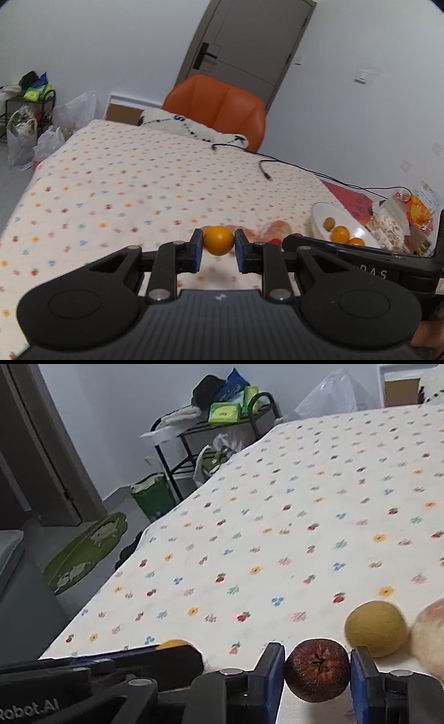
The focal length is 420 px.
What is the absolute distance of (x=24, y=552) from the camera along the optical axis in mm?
1474

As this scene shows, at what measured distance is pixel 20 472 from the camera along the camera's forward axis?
2.984 metres

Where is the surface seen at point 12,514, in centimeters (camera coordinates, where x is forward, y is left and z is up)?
(348.6, 193.2, 26.3)

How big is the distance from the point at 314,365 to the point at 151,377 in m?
0.933

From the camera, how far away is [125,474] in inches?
108.90

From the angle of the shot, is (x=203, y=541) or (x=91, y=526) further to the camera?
(x=91, y=526)

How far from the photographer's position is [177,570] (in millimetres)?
318

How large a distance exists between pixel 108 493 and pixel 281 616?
276.6 centimetres

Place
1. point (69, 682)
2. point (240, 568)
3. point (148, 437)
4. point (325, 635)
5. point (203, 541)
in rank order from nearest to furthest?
point (69, 682) < point (325, 635) < point (240, 568) < point (203, 541) < point (148, 437)

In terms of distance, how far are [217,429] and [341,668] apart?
1853mm

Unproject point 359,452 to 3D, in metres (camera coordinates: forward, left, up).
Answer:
(0.369, -0.125, 0.086)

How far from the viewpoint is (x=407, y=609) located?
0.638ft

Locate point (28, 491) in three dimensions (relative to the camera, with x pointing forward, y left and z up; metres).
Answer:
(3.086, 1.556, 0.410)

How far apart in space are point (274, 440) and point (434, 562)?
1.009 feet

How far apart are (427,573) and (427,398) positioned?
64.0cm

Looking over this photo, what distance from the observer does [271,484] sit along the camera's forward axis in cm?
38.2

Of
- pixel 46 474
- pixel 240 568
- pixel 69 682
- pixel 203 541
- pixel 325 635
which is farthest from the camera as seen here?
pixel 46 474

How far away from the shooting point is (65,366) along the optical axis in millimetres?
2424

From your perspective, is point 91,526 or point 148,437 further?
point 91,526

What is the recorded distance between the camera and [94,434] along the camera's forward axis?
2.656m

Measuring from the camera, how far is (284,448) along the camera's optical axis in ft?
1.470

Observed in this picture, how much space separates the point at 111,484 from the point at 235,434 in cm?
128.3

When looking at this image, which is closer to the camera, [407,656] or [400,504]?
[407,656]
